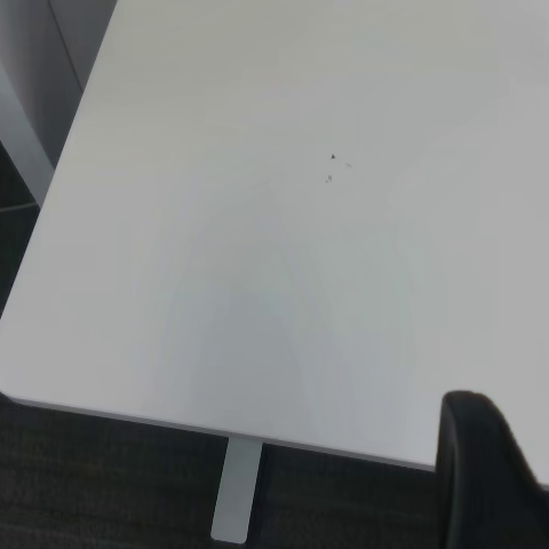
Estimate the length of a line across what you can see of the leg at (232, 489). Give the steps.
Actual span ≈ 7.0 cm
Endpoints: (219, 487), (253, 493)
Apparent span = sqrt((253 - 219)^2 + (493 - 487)^2) = 35 px
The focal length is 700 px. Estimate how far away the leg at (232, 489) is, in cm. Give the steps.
Depth = focal length * actual span / apparent span = 700 * 7.0 / 35 = 140.0 cm
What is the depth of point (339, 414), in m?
0.492
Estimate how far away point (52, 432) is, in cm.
148.4
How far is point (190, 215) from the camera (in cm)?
56.2
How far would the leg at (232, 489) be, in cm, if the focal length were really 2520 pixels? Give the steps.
Depth = focal length * actual span / apparent span = 2520 * 7.0 / 35 = 504.0 cm
